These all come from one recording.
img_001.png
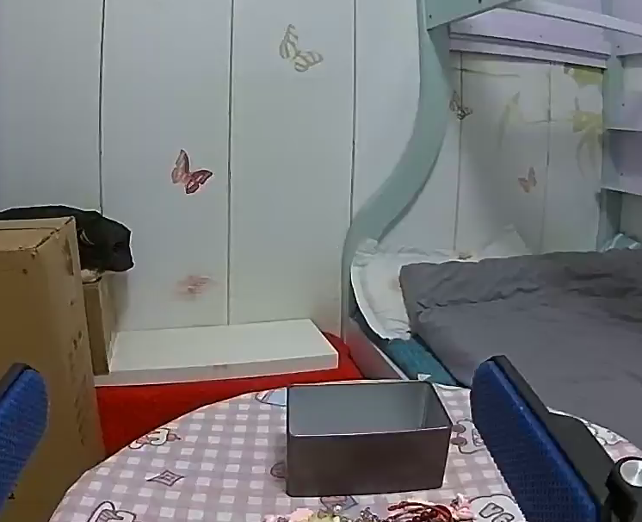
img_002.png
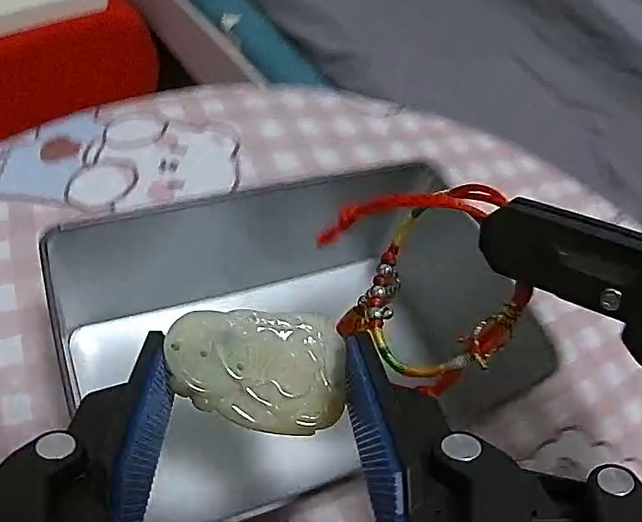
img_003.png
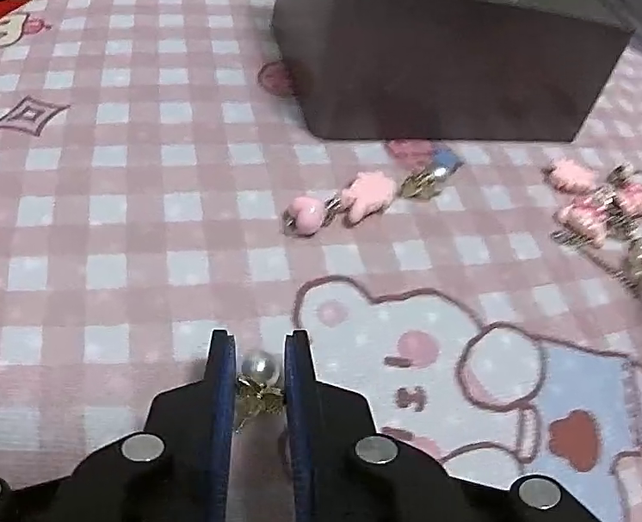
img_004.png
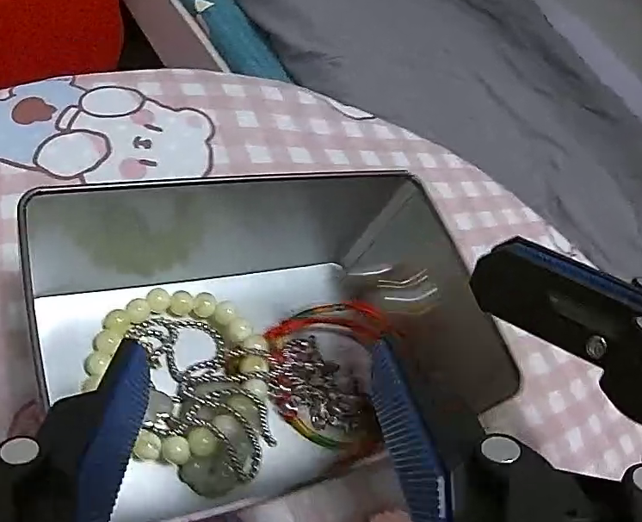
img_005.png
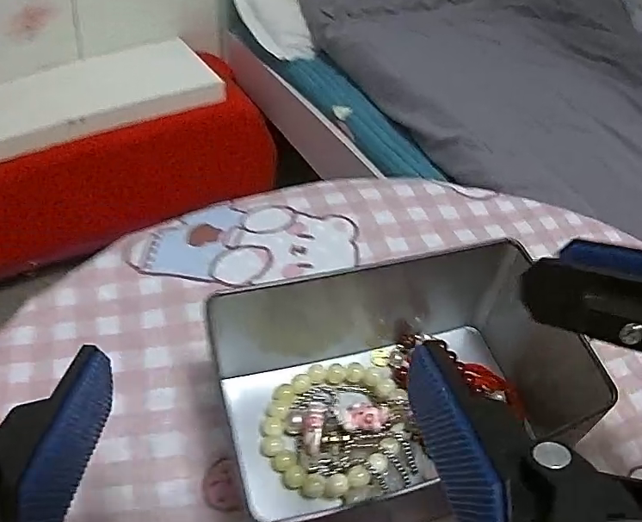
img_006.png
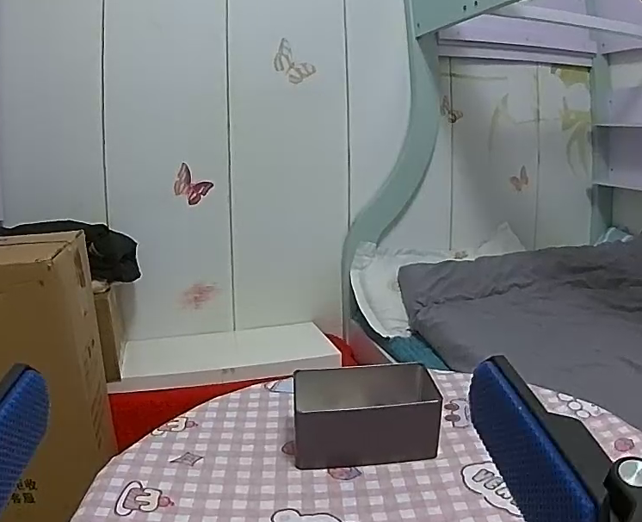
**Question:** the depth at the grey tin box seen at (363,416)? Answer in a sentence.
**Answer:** The camera is 1.6 feet from the grey tin box seen at (363,416).

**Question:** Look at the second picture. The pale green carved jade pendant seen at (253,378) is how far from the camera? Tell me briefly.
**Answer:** About 0.4 feet from the camera.

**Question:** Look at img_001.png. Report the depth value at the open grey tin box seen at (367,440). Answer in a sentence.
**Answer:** I'd say 1.4 feet.

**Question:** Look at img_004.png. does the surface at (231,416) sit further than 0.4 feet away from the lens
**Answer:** yep

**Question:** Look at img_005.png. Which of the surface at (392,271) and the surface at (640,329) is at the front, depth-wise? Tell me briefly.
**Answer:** The surface at (640,329), by the look of it.

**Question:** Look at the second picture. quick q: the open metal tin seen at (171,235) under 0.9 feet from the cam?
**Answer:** yep

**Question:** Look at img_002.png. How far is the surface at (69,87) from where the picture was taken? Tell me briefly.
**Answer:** Somewhere near 3.1 feet.

